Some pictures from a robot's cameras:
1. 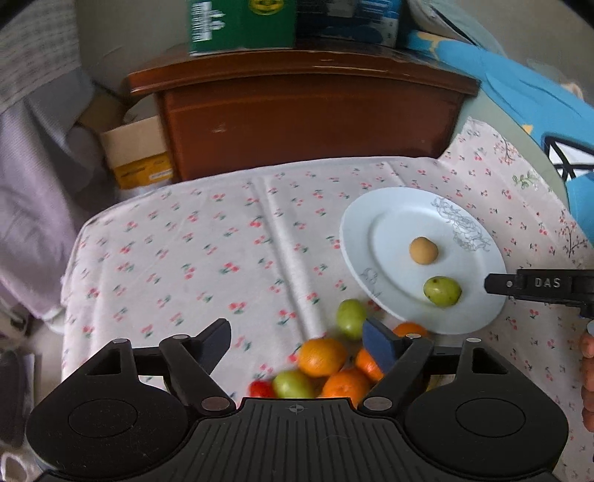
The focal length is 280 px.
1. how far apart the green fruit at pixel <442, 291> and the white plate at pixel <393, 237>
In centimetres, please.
8.9cm
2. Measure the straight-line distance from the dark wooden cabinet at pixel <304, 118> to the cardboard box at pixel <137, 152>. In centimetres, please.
30.0cm
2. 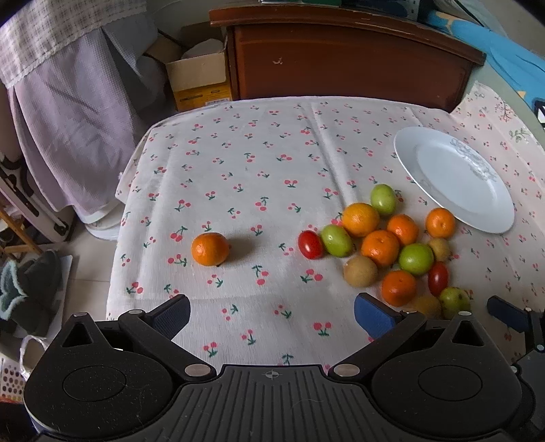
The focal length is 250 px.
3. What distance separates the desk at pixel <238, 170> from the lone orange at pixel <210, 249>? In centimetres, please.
12.3cm
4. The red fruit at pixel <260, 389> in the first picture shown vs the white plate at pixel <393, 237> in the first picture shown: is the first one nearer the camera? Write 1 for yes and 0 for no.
1
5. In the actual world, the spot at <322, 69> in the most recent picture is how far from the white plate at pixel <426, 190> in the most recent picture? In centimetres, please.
25.5cm
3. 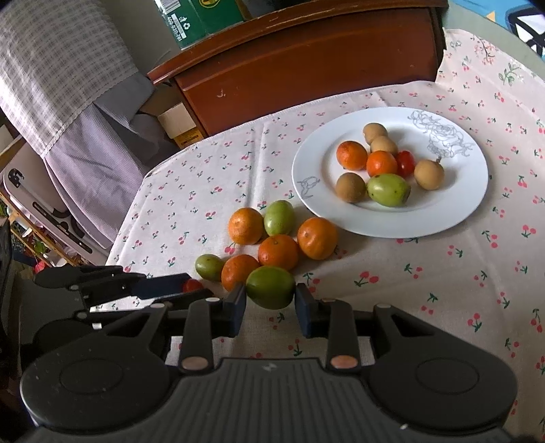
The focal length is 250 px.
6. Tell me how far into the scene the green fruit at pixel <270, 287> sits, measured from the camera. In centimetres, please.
13.8cm
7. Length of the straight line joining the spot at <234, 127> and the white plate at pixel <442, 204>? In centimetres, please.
35.1cm
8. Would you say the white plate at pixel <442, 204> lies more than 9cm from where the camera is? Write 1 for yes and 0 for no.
1
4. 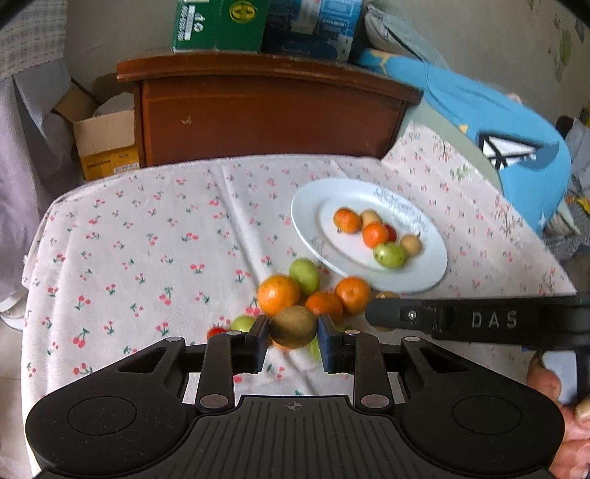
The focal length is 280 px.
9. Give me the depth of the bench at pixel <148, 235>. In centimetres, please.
26.4cm
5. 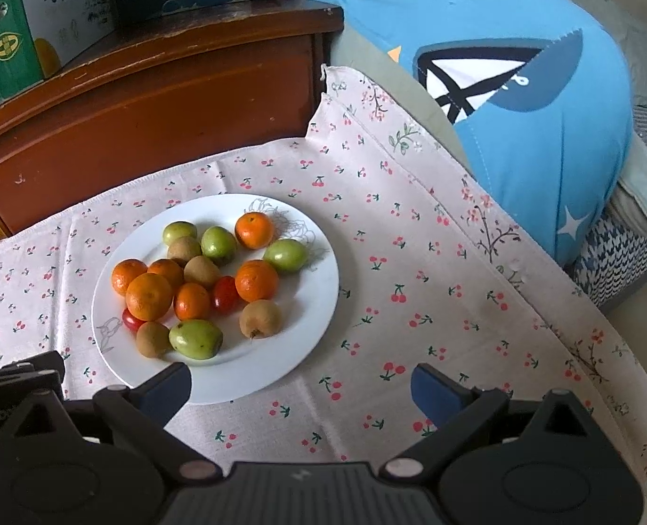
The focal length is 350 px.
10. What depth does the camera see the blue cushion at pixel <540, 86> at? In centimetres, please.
14.8cm
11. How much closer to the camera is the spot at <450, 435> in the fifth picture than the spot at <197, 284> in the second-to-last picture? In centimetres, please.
17.0cm
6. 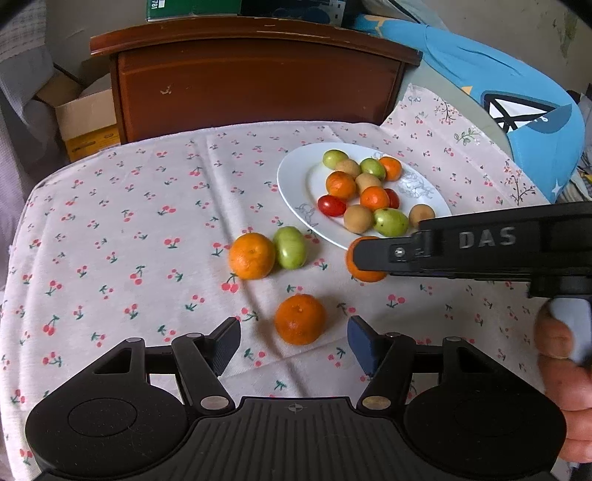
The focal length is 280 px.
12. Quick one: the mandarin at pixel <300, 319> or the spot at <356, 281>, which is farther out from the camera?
the spot at <356, 281>
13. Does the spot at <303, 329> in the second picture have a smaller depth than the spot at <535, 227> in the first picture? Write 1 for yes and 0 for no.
1
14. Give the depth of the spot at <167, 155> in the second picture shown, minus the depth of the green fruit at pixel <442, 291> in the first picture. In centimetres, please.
7.6cm
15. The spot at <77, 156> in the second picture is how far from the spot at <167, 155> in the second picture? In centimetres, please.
29.5cm
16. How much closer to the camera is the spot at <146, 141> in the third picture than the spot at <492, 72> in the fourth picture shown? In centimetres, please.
26.0cm
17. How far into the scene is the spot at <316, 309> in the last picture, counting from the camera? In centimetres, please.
16.8cm
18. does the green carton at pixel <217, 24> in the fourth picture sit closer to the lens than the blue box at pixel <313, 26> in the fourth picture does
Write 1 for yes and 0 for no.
1
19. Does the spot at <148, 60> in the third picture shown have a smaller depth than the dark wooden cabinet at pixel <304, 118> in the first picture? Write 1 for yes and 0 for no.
0
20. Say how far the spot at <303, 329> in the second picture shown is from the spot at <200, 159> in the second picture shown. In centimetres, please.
23.1cm
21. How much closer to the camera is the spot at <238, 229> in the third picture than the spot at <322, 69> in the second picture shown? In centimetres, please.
11.6cm
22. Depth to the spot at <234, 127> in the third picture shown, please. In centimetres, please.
41.3cm
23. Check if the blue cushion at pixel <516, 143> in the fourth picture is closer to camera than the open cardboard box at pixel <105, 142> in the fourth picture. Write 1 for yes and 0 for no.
1
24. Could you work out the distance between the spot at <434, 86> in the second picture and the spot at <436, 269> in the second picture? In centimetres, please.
38.8cm
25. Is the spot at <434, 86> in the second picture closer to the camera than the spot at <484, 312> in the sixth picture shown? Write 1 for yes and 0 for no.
0
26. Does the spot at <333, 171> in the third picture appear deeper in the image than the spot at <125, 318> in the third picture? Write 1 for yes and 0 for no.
1
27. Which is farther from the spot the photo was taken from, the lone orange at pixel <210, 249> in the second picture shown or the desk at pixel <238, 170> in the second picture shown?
the desk
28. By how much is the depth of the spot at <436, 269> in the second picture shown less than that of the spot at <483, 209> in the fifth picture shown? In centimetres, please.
3.3cm
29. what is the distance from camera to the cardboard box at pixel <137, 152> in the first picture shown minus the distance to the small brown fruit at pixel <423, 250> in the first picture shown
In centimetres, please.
13.8cm
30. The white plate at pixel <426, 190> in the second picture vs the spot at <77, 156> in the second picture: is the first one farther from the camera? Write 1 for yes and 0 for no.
0
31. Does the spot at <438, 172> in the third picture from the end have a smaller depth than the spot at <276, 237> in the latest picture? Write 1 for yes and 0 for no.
0
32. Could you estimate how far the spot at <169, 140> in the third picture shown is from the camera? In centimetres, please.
59.1cm
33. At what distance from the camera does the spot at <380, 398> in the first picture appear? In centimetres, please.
6.3cm
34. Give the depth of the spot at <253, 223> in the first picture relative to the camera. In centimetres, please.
30.5cm
